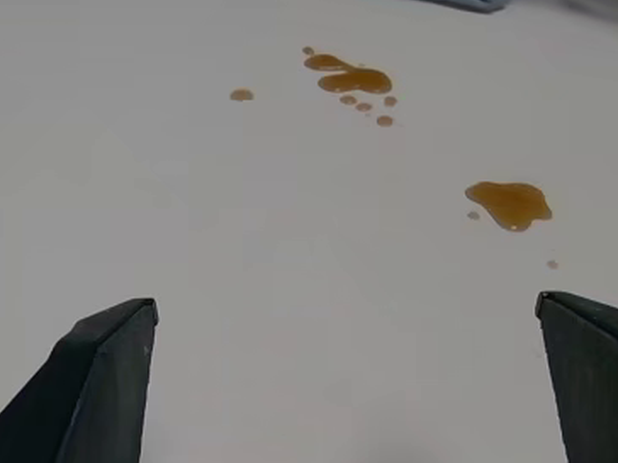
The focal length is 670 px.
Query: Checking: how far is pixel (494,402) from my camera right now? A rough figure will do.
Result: 20 centimetres.
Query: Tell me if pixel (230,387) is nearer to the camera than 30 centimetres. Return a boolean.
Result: True
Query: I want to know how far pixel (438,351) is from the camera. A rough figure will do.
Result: 22 centimetres.
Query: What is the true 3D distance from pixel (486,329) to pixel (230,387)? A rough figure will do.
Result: 9 centimetres.
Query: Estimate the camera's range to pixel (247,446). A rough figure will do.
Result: 18 centimetres.
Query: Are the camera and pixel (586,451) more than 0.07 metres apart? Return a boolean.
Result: True
